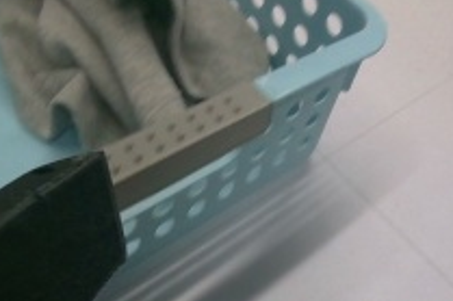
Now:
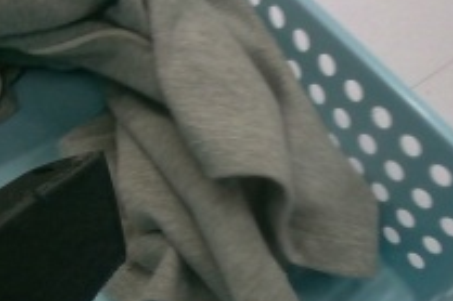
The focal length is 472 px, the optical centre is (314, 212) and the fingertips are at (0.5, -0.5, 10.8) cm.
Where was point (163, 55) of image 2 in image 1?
out of view
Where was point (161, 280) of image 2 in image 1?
[69, 90]
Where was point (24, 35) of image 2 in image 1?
out of view
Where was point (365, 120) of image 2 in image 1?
out of view
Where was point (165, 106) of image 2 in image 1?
out of view
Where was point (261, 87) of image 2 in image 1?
out of view
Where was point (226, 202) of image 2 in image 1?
[128, 26]
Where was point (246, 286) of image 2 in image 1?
[138, 84]
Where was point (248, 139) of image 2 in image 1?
out of view
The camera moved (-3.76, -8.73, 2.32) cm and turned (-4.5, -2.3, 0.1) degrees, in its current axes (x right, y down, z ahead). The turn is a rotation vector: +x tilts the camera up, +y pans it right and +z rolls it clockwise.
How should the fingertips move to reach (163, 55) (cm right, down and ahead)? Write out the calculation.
Same point in image 1: out of view, so can't triangulate
Depth: about 16.8 cm
Right of the camera = (x - centre x) * depth / focal length = (163 - 314) * 16.8 / 472 = -5.4 cm
Down from the camera = (y - centre y) * depth / focal length = (55 - 212) * 16.8 / 472 = -5.6 cm
Offset = (right, down, depth) - fingertips = (-5.4, -5.6, 16.8) - (0.5, -0.5, 10.8) = (-5.9, -5.1, 6.0) cm
If I closed now, would that point be between the fingertips? no
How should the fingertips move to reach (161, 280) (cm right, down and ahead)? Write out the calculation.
Same point in image 1: (69, 90)
Lens distortion: small
With the camera's turn undone = (69, 90) rotated by (4.5, 2.3, -0.1) degrees = (87, 53)
Parallax in y = 53 - 280 = -227 px
Pixels from centre = 53 - 212 = -159 px
Depth = (focal length * move down - pixels from centre * move ahead) / parallax = (472 * (-8.73) - (-159) * 2.32) / (-227) = (-4120.56 - (-368.88)) / (-227) = -3751.68 / (-227) = 16.5 cm
Right of the camera = (x - centre x) * depth / focal length = (161 - 314) * 16.5 / 472 = -5.3 cm
Down from the camera = (y - centre y) * depth / focal length = (280 - 212) * 16.5 / 472 = 2.4 cm
Offset = (right, down, depth) - fingertips = (-5.3, 2.4, 16.5) - (0.5, -0.5, 10.8) = (-5.8, 2.9, 5.7) cm
If I closed now, would that point be between the fingertips? no
